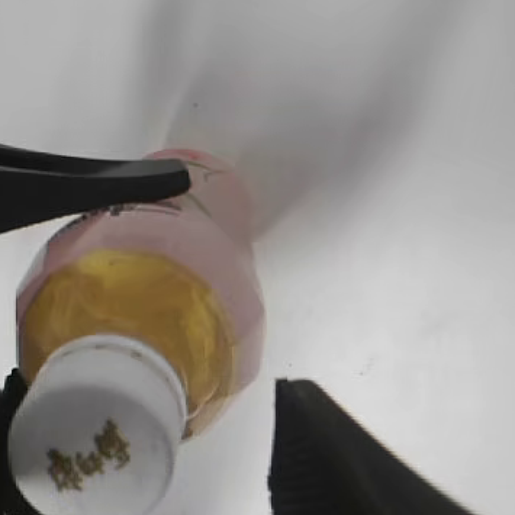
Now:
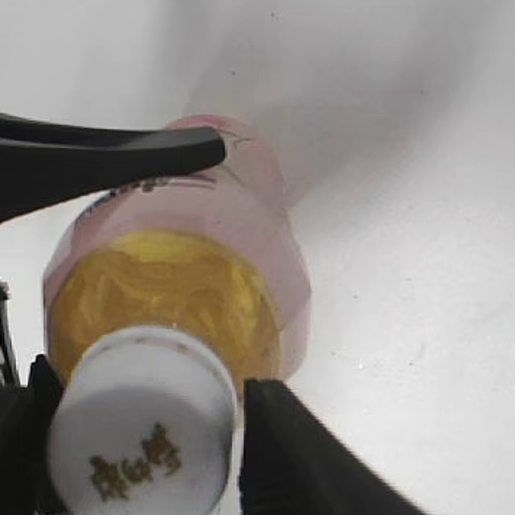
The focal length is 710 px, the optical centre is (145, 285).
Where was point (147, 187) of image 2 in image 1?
[115, 212]
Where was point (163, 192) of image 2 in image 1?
[129, 216]
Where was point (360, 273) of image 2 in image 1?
[318, 293]
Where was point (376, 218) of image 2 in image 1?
[332, 241]
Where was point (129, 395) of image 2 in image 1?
[89, 388]
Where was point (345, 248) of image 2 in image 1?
[304, 269]
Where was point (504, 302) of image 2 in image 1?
[448, 322]
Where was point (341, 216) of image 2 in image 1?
[301, 239]
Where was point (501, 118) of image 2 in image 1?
[445, 152]
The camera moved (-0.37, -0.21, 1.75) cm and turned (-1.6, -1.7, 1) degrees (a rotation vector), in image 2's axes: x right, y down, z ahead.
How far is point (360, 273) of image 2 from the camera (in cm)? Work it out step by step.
In image 1: (318, 293)
Lens distortion: small
With the camera's turn undone = (318, 293) rotated by (1.6, 1.7, -1) degrees = (340, 270)
Disparity in x = 340 − 360 = -20 px
Pixels from centre = 340 − 145 = 195 px
Depth = (focal length × move right − pixels from centre × move ahead) ÷ disparity = (710 × (-0.37) − 195 × 1.75) ÷ (-20) = (-262.7 − 341.25) ÷ (-20) = -603.95 ÷ (-20) = 30.2 cm
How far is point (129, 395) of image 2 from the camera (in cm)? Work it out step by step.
In image 1: (89, 388)
Lens distortion: small
With the camera's turn undone = (89, 388) rotated by (1.6, 1.7, -1) degrees = (112, 368)
Disparity in y = 368 − 395 = -27 px
Pixels from centre = 368 − 285 = 83 px
Depth = (focal length × move down − pixels from centre × move ahead) ÷ disparity = (710 × (-0.21) − 83 × 1.75) ÷ (-27) = (-149.1 − 145.25) ÷ (-27) = -294.35 ÷ (-27) = 10.9 cm
